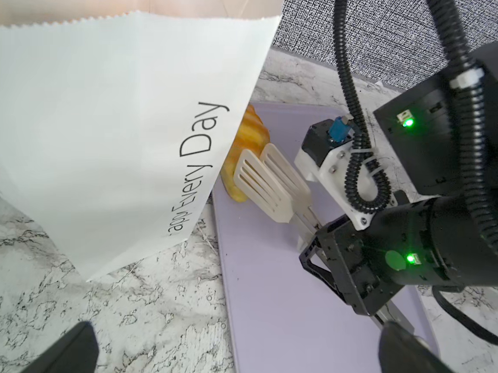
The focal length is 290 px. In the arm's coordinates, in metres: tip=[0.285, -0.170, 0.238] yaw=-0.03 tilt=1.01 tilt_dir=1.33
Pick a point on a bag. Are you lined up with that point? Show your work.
Bag: pixel (60, 38)
Where the gripper would land if it went straight down: (158, 343)
Offset right in the image ≈ -0.063 m
Offset up in the image ≈ 0.070 m
Image right, in the arm's axes = (cos(yaw), sin(yaw)) = (cos(-0.03), sin(-0.03)) = (1.000, -0.030)
Image up, in the arm's axes = (-sin(yaw), cos(yaw)) = (0.030, 1.000)
Move = offset right · image right + offset up · image up = -0.063 · (1.000, -0.030) + 0.070 · (0.030, 1.000) = (-0.061, 0.072) m
Goal = tip + move = (0.285, -0.170) + (-0.061, 0.072) = (0.224, -0.098) m
Distance to move = √((-0.061)² + 0.072²) = 0.094 m
Lined up (within 0.02 m)? 0.094 ≥ 0.02, so no
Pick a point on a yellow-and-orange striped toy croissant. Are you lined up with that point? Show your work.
Yellow-and-orange striped toy croissant: pixel (253, 133)
Where the gripper would land if it went straight down: (158, 343)
Offset right in the image ≈ 0.087 m
Offset up in the image ≈ 0.220 m
Image right, in the arm's axes = (cos(yaw), sin(yaw)) = (cos(-0.03), sin(-0.03)) = (1.000, -0.030)
Image up, in the arm's axes = (-sin(yaw), cos(yaw)) = (0.030, 1.000)
Move = offset right · image right + offset up · image up = 0.087 · (1.000, -0.030) + 0.220 · (0.030, 1.000) = (0.094, 0.217) m
Goal = tip + move = (0.285, -0.170) + (0.094, 0.217) = (0.379, 0.047) m
Distance to move = √(0.094² + 0.217²) = 0.236 m
Lined up (within 0.02 m)? 0.236 ≥ 0.02, so no
